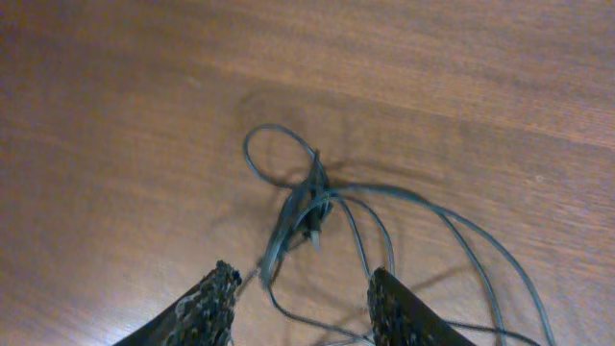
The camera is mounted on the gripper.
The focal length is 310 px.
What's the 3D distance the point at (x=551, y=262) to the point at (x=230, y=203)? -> About 26.5 cm, straight-line.
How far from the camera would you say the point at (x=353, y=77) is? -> 27.4 cm from the camera.
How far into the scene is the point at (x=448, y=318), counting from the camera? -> 24.6 cm from the camera.
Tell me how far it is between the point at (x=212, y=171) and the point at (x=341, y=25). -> I'd say 17.5 cm.
